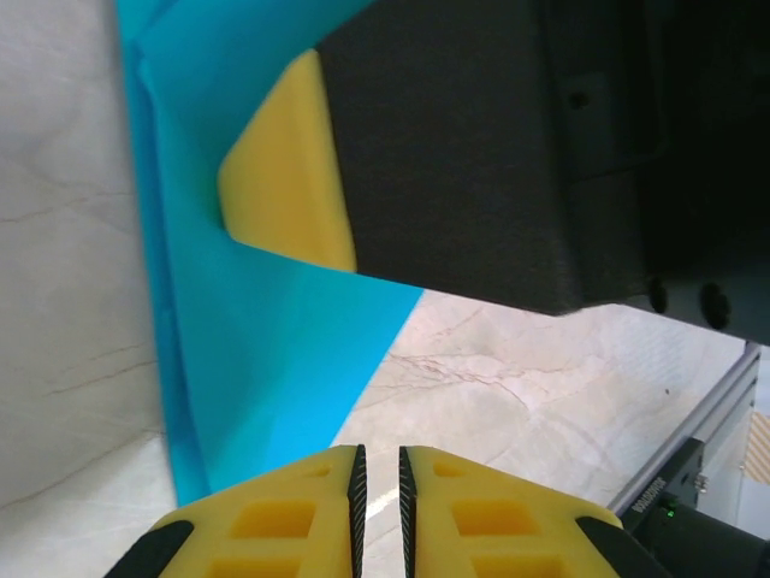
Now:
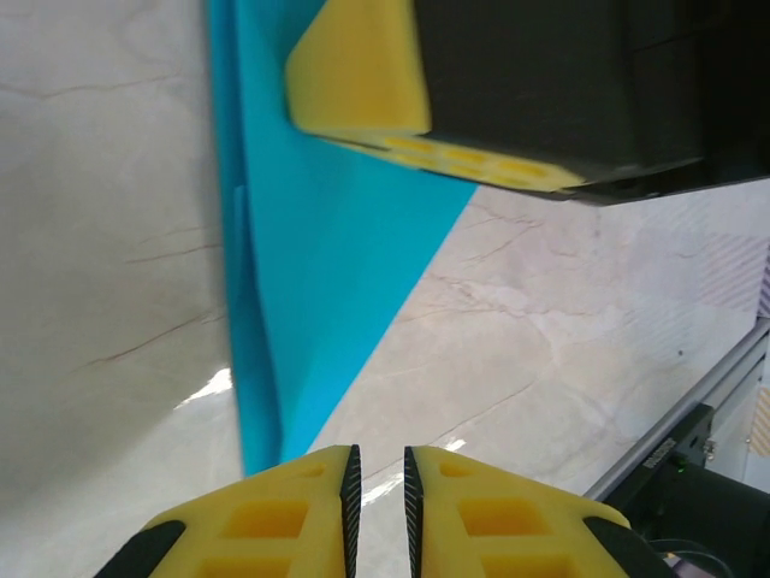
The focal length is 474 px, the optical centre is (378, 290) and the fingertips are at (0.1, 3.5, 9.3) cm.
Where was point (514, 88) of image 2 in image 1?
[443, 228]
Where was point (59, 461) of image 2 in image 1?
out of view
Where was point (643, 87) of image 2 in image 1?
[583, 223]
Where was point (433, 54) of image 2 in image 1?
[356, 193]
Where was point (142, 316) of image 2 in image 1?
[67, 446]
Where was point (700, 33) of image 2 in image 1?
[638, 167]
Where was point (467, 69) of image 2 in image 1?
[392, 208]
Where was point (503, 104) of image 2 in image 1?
[432, 245]
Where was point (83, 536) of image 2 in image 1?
out of view
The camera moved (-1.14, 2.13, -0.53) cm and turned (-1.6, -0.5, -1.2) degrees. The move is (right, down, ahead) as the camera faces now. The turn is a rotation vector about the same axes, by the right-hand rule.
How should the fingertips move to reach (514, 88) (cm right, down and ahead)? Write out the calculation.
Match in image 1: (443, 228)
Lens distortion: small
With the camera's turn undone = (443, 228) rotated by (1.6, 0.5, 1.2) degrees = (449, 216)
Parallax in y = 216 - 88 = 128 px
Pixels from centre = 216 - 290 = -74 px
Depth = (focal length × move down - pixels from centre × move ahead) / parallax = (474 × 2.13 - (-74) × (-0.53)) / 128 = (1009.62 - 39.22) / 128 = 970.4 / 128 = 7.6 cm
Right of the camera = (x - centre x) × depth / focal length = (514 - 378) × 7.6 / 474 = 2.2 cm
Down from the camera = (y - centre y) × depth / focal length = (88 - 290) × 7.6 / 474 = -3.2 cm
Offset = (right, down, depth) - fingertips = (2.2, -3.2, 7.6) - (0.1, 3.5, 9.3) = (2.1, -6.7, -1.7) cm
If I closed now, would that point be between the fingertips? no
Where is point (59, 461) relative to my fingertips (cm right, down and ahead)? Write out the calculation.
Match in image 1: out of view, so can't triangulate
Depth ≈ 9.3 cm
Right of the camera = (x - centre x) × depth / focal length = (59 - 378) × 9.3 / 474 = -6.3 cm
Down from the camera = (y - centre y) × depth / focal length = (461 - 290) × 9.3 / 474 = 3.4 cm
Offset = (right, down, depth) - fingertips = (-6.3, 3.4, 9.3) - (0.1, 3.5, 9.3) = (-6.4, -0.1, 0.0) cm
If I closed now, would that point be between the fingertips? no
